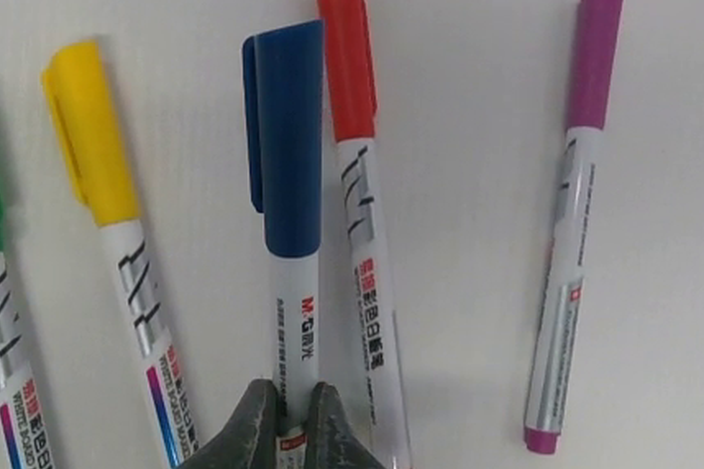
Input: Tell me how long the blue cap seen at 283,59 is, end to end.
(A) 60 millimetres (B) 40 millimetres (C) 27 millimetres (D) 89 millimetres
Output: B
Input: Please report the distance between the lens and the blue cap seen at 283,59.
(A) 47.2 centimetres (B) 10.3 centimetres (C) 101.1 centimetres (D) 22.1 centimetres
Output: B
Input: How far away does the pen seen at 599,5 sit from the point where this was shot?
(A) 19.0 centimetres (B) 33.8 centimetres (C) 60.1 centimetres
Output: A
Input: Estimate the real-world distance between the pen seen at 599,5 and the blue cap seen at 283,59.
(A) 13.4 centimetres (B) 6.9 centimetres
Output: A
